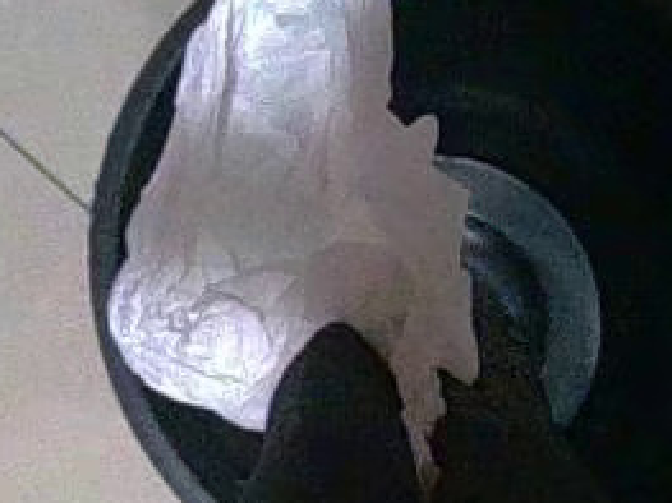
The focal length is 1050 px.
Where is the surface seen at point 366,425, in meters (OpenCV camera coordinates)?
(0.002, 0.012, 0.069)

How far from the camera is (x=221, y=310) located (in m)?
0.111

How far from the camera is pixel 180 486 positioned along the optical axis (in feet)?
1.066

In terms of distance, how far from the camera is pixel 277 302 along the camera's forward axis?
10.2 centimetres

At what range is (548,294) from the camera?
0.562m

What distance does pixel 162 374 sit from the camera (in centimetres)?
12.3

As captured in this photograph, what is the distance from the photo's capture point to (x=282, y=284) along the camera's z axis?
0.103 metres

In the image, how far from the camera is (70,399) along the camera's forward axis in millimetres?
562

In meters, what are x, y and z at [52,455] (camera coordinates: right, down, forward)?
(-0.155, 0.112, 0.557)

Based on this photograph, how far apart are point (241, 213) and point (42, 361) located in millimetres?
484

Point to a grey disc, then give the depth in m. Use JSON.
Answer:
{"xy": [545, 282], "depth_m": 0.562}

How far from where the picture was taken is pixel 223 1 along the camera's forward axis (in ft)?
0.423

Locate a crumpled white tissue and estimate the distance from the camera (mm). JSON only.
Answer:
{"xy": [292, 144], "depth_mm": 116}
